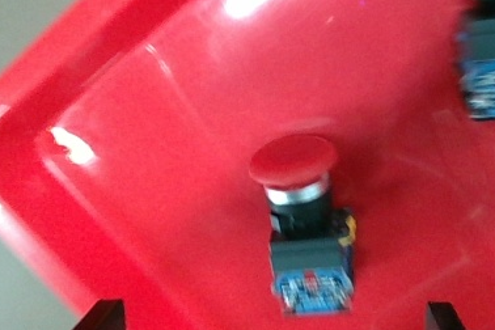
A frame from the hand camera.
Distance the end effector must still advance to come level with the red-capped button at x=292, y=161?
About 5.3 cm
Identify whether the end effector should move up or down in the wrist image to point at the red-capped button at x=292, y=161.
Up
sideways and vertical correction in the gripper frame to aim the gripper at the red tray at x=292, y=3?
0.3 cm to the right and 10.8 cm up
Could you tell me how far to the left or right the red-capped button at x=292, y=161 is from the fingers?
0.3 cm to the right
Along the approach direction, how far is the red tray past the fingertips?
About 6.5 cm
